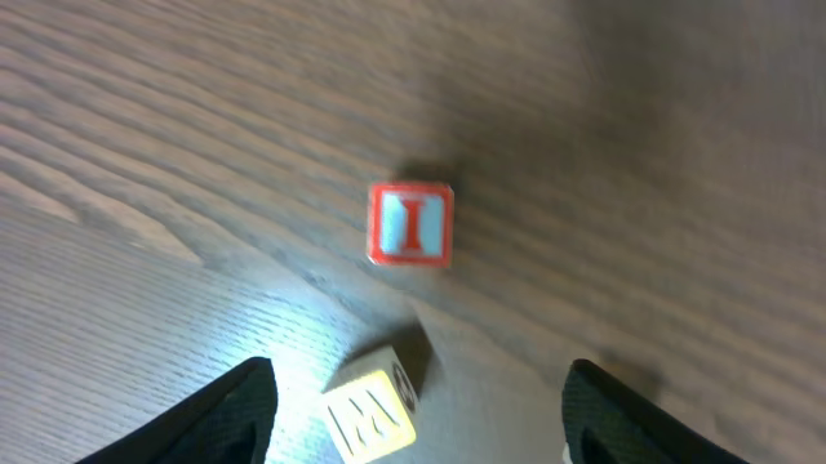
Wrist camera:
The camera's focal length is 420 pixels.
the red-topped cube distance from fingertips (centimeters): 7.6
